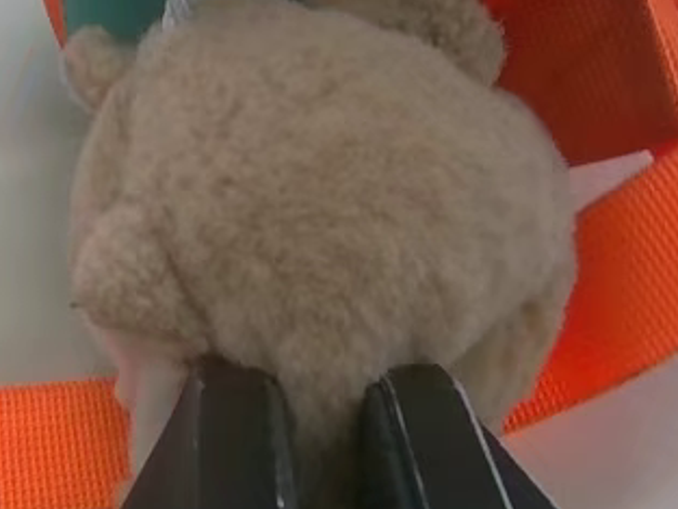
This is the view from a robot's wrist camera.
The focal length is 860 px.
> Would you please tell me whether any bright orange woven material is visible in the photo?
Yes, bright orange woven material is visible.
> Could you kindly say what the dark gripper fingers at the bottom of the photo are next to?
A tan plush toy
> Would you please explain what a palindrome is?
A palindrome is a word or phrase that reads the same forwards and backwards, such as "level".
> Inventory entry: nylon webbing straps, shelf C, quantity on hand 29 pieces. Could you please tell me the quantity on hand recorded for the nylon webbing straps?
29 pieces
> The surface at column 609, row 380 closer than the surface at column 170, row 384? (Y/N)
N
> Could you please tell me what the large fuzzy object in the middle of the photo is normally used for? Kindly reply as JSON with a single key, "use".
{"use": "cuddling and playing with as a soft toy"}
